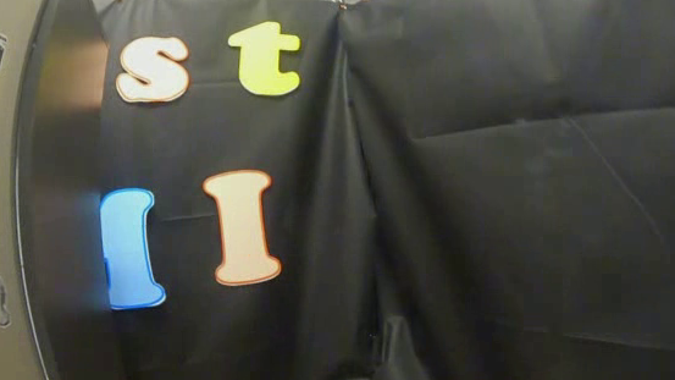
- Which one is closer up, pixel column 476, row 345 or pixel column 245, row 200?
- Pixel column 476, row 345.
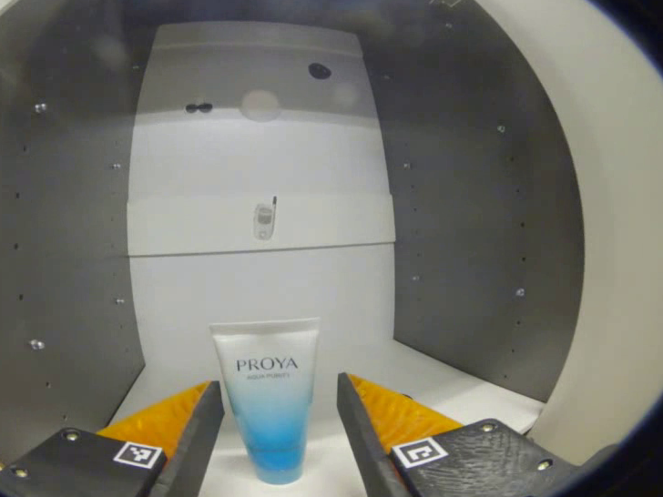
- Which one is closer up, the white-and-blue plastic tube at column 270, row 400 or pixel column 370, row 150?
- The white-and-blue plastic tube at column 270, row 400.
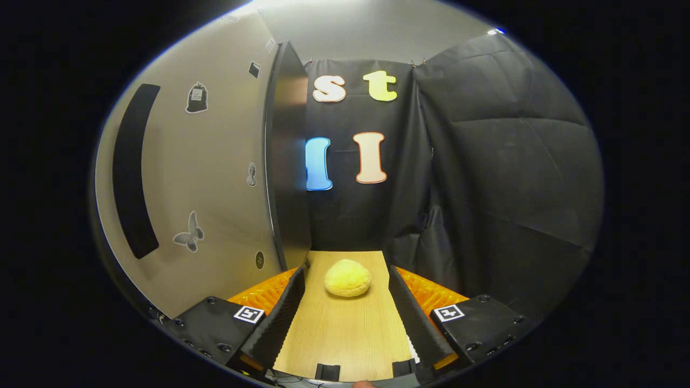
- Which one is closer up, the yellow sponge at column 347, row 277 or pixel column 450, row 274?
- The yellow sponge at column 347, row 277.
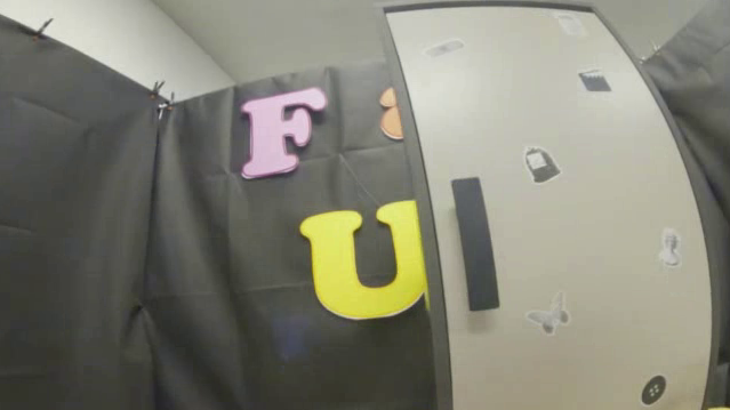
- Which one is closer up, pixel column 213, row 343 or the tall grey cabinet at column 568, row 247?
- The tall grey cabinet at column 568, row 247.
